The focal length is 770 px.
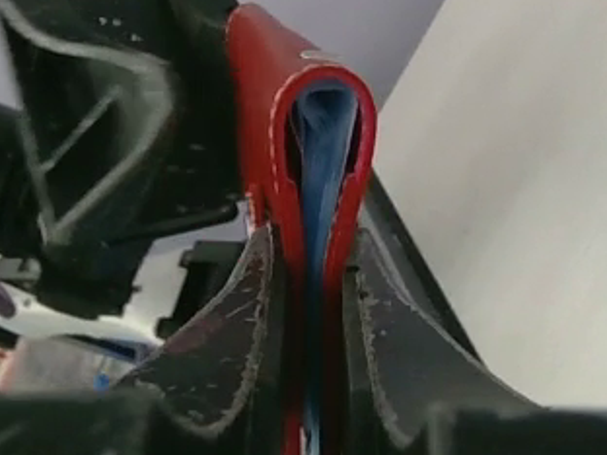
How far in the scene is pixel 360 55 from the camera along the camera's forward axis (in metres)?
0.761

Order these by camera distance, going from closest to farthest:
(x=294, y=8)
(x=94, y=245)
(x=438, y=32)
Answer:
(x=94, y=245) → (x=438, y=32) → (x=294, y=8)

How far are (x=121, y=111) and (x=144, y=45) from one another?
6.5 cm

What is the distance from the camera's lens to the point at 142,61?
0.192 m

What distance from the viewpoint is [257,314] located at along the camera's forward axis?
0.099 meters

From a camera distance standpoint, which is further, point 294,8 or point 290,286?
point 294,8

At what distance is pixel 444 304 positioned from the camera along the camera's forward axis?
50.1 centimetres

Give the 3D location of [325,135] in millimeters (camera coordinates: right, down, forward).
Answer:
(4, -15, 120)

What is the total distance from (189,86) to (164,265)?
23.5 cm

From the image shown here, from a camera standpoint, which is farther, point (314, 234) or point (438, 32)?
point (438, 32)

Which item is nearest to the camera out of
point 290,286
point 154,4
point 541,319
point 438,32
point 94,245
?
point 290,286

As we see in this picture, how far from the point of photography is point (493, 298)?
0.456 meters

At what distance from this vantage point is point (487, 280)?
1.535 ft

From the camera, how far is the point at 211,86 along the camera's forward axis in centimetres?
26.2

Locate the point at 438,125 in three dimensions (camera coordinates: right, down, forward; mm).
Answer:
(108, -82, 598)

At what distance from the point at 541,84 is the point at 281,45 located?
0.385 metres

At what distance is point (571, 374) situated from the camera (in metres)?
0.378

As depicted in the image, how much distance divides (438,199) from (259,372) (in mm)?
487

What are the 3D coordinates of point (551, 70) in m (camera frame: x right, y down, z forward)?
(0.161, -0.101, 0.480)

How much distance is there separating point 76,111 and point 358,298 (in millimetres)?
173

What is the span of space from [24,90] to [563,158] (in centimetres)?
30.9

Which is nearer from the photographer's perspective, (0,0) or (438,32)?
(0,0)

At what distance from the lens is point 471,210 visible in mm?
510
